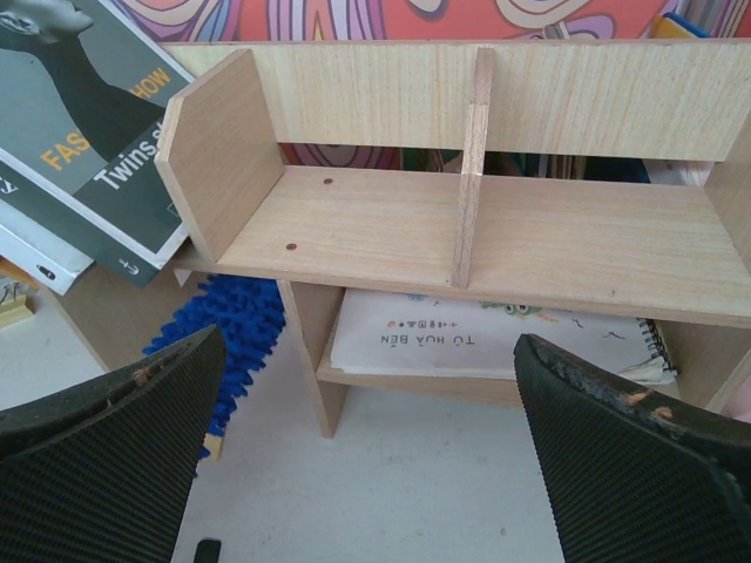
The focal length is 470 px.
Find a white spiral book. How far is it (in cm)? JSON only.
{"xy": [390, 333], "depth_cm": 43.5}
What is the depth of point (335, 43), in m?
0.352
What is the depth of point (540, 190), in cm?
38.7
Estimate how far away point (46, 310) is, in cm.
69.3
